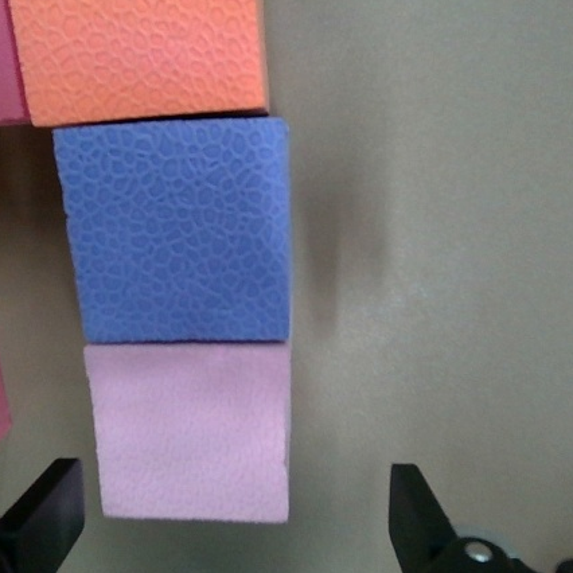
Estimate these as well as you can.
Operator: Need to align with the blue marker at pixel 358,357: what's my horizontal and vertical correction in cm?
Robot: Not in this picture
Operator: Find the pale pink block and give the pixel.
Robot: 190,431
